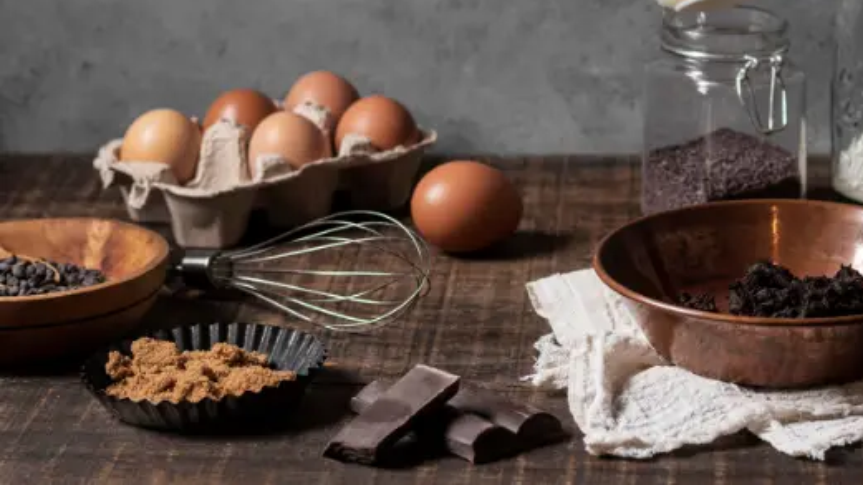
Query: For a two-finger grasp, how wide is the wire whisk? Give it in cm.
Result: approximately 5 cm
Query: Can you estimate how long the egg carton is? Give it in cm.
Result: approximately 15 cm
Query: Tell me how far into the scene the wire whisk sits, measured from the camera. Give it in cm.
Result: approximately 123 cm
